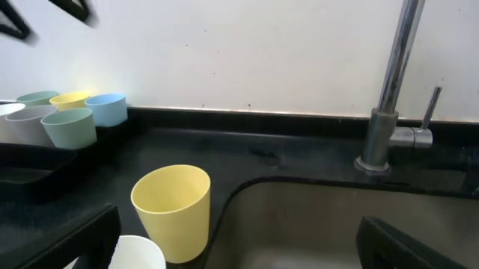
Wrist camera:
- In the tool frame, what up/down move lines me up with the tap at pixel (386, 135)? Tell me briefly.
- Move the gripper 9.6 cm down.
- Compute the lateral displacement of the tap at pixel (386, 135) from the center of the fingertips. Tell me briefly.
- From here, 21.8 cm right.
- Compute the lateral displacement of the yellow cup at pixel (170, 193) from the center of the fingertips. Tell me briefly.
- From here, 8.1 cm left.
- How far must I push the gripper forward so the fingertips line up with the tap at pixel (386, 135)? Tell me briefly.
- Roughly 25.9 cm ahead of the tips.
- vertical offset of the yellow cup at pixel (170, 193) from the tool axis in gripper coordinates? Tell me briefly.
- It's 11.3 cm down in the gripper's frame.
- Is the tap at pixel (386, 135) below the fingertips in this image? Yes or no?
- No.
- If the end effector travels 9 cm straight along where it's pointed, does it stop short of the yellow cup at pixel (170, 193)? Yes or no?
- Yes.
